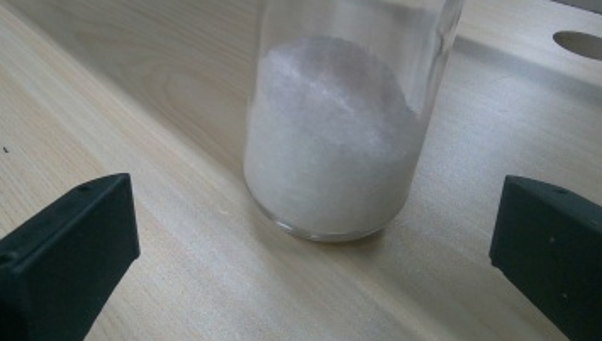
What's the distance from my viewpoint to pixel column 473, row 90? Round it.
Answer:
8 inches
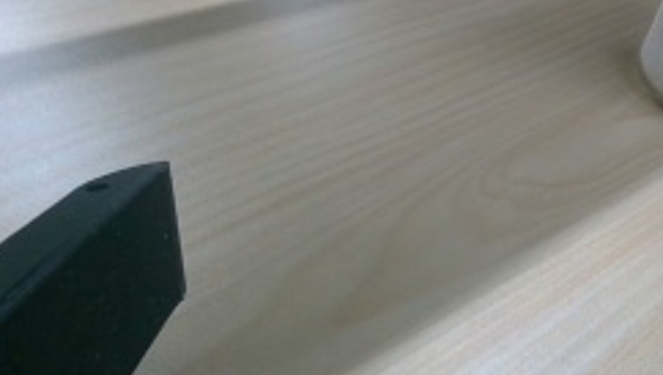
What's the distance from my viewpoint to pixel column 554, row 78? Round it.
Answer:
13 inches
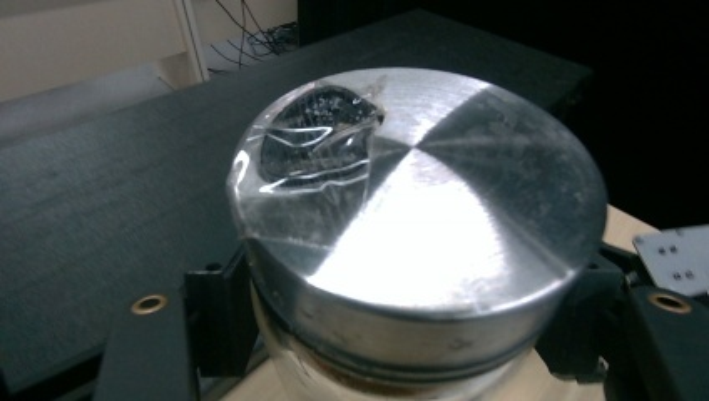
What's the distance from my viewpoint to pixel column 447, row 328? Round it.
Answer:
2 inches
